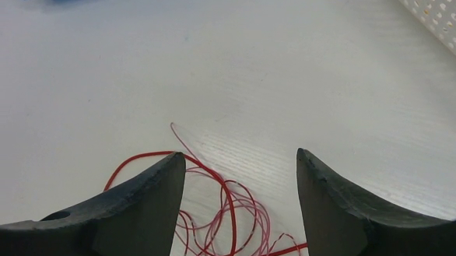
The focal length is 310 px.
**left or right: the white basket at 448,8 position relative to gripper in the image?
Options: left | right**
right

**Is a 270 millimeters forward movement of the gripper going to overshoot the white basket at 448,8 with the fingertips?
Options: No | Yes**
Yes

